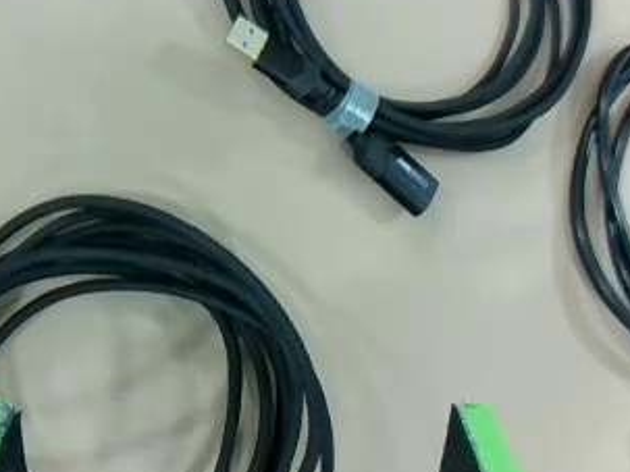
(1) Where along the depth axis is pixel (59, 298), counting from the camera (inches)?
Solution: Estimated at 9.1in.
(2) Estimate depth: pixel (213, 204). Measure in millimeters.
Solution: 257mm.
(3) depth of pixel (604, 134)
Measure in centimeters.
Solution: 29.9cm or so.
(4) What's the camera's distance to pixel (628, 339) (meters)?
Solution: 0.306m, roughly.
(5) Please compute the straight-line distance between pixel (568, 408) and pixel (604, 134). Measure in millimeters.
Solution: Close to 114mm.
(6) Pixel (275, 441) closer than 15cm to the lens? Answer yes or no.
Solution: No
